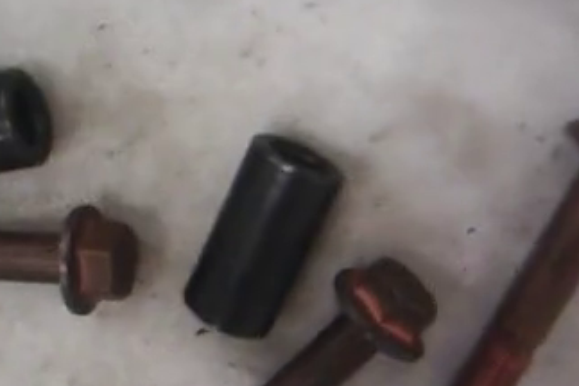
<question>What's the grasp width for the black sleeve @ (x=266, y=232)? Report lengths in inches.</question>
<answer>The real-world width of the black sleeve @ (x=266, y=232) is close to 0.7 inches.</answer>
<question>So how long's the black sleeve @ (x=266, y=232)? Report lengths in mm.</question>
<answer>At full length, the black sleeve @ (x=266, y=232) measures close to 37 millimetres.</answer>
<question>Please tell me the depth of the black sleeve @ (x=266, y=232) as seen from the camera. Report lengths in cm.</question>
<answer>Along the camera's viewing axis, the black sleeve @ (x=266, y=232) is 15.0 centimetres out.</answer>
